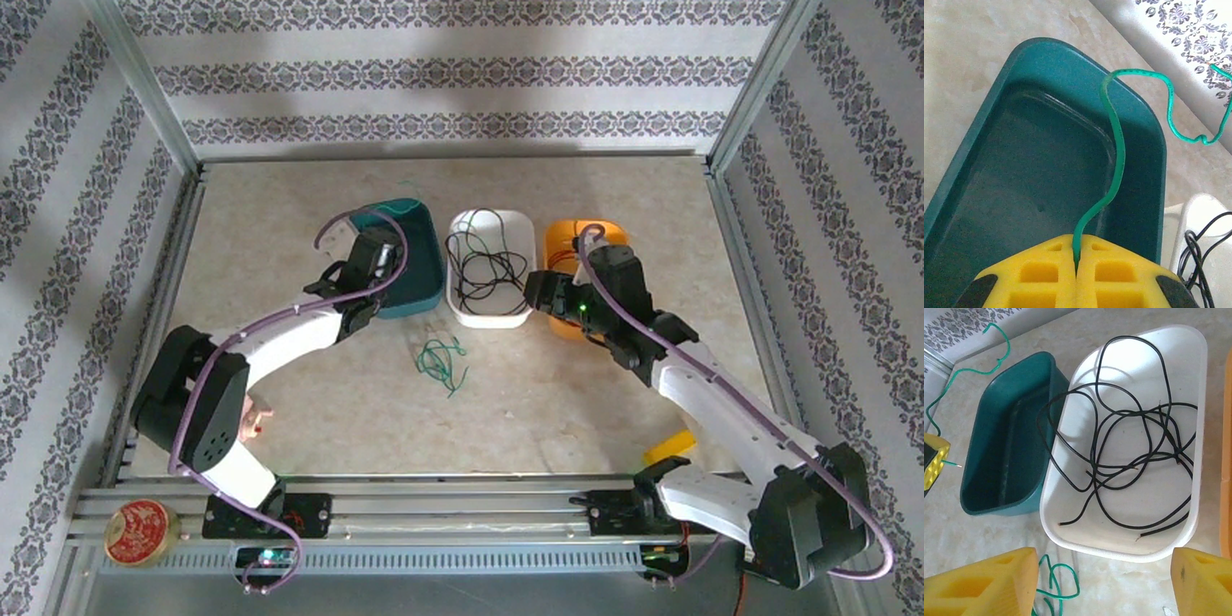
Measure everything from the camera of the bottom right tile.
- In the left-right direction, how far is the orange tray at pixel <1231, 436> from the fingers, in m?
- right: 0.102 m
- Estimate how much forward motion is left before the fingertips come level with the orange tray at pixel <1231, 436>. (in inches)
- 4.7 in
